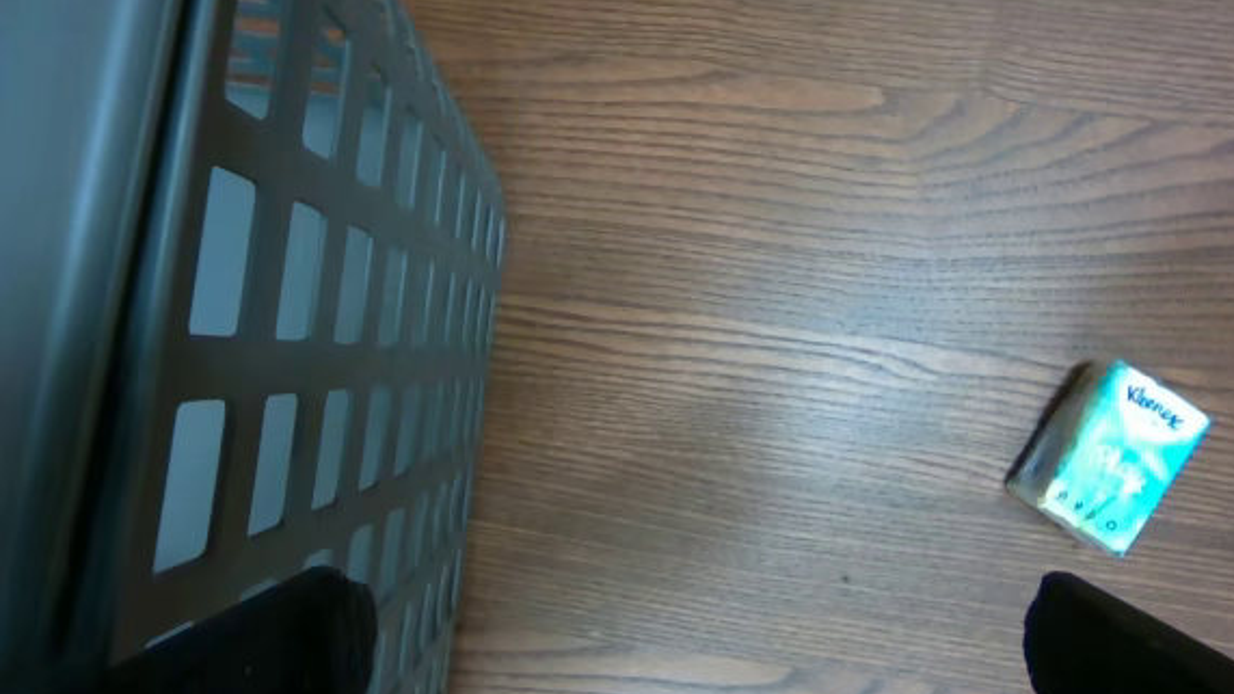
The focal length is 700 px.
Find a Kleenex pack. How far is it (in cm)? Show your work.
Position in the image: (1111, 448)
Opposite edges: (1061, 525), (1155, 383)
Apparent size = sqrt((1155 - 1061)^2 + (525 - 383)^2) = 170 px
Physical size ≈ 7.6 cm
Distance from the camera = focal length * physical size / apparent size = 700 * 7.6 / 170 = 31.3 cm
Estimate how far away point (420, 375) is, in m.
0.215
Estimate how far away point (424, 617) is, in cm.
25.5
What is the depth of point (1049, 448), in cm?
32.1
